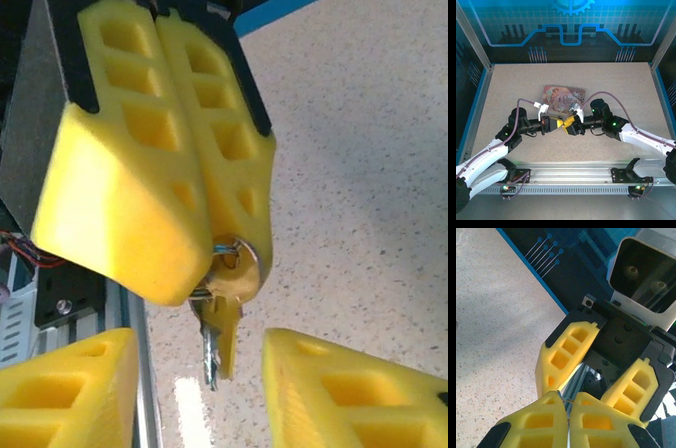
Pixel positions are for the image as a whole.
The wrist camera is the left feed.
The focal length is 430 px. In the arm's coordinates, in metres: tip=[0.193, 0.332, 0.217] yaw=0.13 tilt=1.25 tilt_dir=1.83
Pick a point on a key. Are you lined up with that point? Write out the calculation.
Key: pixel (224, 285)
Going straight down, the gripper lands at: (199, 349)
Error right in the picture ≈ 0.012 m
Error up in the picture ≈ 0.005 m
Picture right, in the arm's axes = (cos(yaw), sin(yaw)) = (cos(0.13), sin(0.13)) = (0.992, 0.130)
Picture up, in the arm's axes = (-sin(yaw), cos(yaw)) = (-0.130, 0.992)
Move = error right * picture right + error up * picture up = 0.012 * (0.992, 0.130) + 0.005 * (-0.130, 0.992) = (0.011, 0.007) m
Target = tip + move = (0.193, 0.332) + (0.011, 0.007) = (0.204, 0.339) m
Distance to move = sqrt(0.011^2 + 0.007^2) = 0.013 m
Lined up (within 0.02 m)? 0.013 < 0.02, so yes
